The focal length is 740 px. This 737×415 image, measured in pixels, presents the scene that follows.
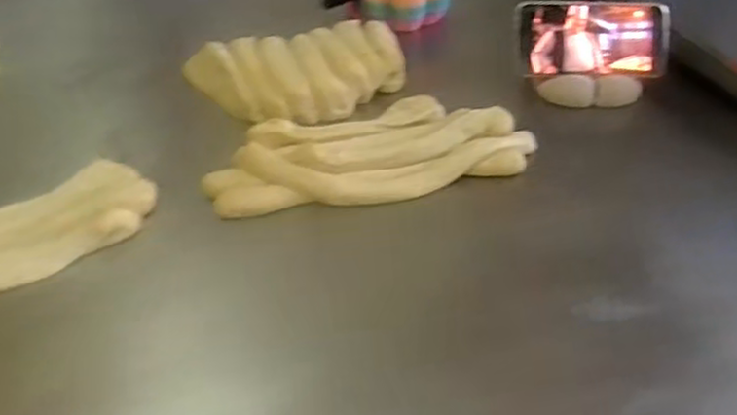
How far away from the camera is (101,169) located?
61.5 centimetres

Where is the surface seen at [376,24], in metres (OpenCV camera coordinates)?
(0.009, -0.191, 0.767)

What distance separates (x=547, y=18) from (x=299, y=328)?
38.5 cm

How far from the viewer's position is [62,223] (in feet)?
1.89

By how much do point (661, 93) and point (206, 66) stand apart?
0.46m

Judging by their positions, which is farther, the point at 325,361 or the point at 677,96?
the point at 677,96

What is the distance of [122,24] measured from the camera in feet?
3.51

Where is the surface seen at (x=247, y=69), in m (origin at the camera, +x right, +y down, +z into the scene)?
(-0.113, -0.131, 0.711)

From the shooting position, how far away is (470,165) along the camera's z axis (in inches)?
25.16

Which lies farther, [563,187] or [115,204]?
[563,187]

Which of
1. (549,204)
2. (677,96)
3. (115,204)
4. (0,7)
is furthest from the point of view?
(0,7)

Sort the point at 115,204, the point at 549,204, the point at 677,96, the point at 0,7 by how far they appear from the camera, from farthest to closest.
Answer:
the point at 0,7 → the point at 677,96 → the point at 549,204 → the point at 115,204

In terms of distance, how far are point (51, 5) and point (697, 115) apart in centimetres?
91.2

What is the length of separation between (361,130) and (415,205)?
84 mm

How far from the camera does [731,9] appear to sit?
1.05 metres

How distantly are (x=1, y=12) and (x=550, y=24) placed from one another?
810 mm

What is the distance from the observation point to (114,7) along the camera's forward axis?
106.1 centimetres

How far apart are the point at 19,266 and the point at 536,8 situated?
50.5 centimetres

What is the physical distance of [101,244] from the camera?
1.894ft

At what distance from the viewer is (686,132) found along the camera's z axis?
71.1 cm

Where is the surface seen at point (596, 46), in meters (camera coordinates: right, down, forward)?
(0.231, -0.163, 0.722)

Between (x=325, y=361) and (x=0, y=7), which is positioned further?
(x=0, y=7)

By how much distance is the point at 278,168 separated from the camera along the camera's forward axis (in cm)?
61.2
